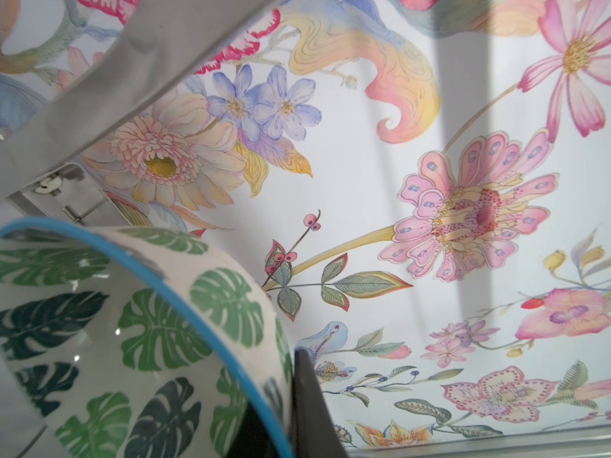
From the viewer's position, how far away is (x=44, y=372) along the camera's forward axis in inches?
3.92

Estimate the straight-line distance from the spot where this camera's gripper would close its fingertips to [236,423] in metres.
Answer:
0.047

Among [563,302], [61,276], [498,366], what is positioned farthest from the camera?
[498,366]

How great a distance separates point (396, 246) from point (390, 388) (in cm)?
28.2

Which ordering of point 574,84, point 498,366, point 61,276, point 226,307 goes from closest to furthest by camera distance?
1. point 226,307
2. point 61,276
3. point 574,84
4. point 498,366

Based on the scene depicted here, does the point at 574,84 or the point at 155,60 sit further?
the point at 574,84

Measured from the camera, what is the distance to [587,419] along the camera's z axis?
1.511 ft

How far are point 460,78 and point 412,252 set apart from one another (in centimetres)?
15.0

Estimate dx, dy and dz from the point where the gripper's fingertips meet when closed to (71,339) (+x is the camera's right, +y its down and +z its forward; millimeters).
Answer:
(-93, -1, 9)

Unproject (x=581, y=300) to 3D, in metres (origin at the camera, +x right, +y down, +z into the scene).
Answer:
(0.302, 0.073, 0.314)

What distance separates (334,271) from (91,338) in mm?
216

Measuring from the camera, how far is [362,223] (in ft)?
0.817

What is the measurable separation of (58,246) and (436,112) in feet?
0.746

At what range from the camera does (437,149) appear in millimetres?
209

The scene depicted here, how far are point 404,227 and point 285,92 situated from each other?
159mm

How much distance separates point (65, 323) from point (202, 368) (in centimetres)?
6.3

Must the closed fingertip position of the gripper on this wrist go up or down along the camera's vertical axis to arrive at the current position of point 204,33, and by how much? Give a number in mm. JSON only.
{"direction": "up", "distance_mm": 95}

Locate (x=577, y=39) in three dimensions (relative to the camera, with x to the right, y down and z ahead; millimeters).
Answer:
(169, -111, 171)

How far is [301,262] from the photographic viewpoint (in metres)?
0.273

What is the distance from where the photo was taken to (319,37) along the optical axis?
16.0cm

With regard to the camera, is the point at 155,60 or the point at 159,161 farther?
the point at 159,161

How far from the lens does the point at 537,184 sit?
0.756 feet

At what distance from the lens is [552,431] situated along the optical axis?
48.3 cm

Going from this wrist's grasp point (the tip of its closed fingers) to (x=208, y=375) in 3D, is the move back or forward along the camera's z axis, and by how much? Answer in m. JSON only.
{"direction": "forward", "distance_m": 0.031}

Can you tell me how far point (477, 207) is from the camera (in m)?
0.242

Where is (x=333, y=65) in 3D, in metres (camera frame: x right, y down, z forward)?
(0.018, -0.104, 0.170)

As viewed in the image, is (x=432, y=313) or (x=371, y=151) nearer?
(x=371, y=151)
